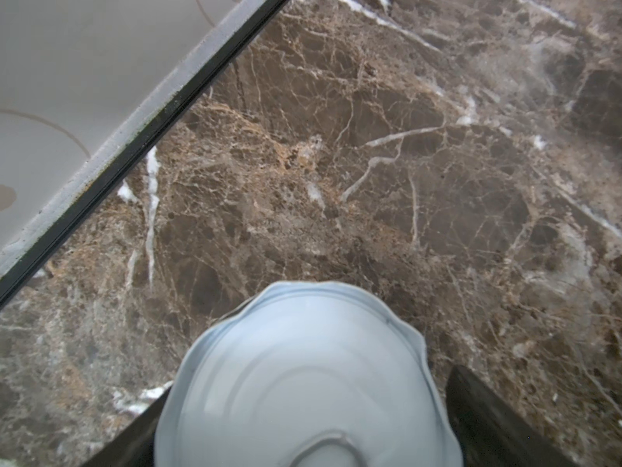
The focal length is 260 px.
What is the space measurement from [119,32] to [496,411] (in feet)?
0.81

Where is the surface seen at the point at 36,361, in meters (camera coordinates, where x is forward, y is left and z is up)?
(0.130, 0.128, -0.056)

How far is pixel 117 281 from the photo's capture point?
0.14 m

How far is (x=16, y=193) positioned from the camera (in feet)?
0.56

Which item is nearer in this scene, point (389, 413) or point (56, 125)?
point (389, 413)

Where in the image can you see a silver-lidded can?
(299, 355)

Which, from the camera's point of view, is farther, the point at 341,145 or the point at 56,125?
the point at 56,125

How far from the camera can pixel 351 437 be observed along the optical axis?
64 mm

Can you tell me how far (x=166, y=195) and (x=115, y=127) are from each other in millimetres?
98

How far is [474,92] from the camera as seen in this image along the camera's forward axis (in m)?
0.15

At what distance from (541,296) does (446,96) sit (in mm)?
115

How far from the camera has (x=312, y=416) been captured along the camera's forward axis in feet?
0.21

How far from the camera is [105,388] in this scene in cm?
12.7

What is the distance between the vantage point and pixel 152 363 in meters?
0.13

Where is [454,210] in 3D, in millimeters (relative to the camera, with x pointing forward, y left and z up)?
(137, -78, 12)

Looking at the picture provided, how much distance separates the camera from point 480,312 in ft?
0.42

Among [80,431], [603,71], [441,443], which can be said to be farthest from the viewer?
[603,71]

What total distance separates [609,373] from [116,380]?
0.24 m
